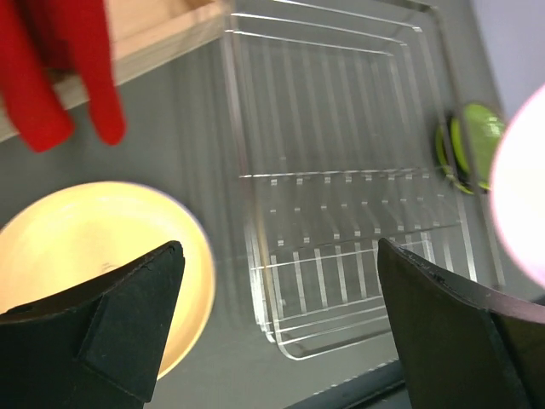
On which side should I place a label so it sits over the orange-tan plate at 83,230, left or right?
left

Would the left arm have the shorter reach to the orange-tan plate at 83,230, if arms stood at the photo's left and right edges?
yes

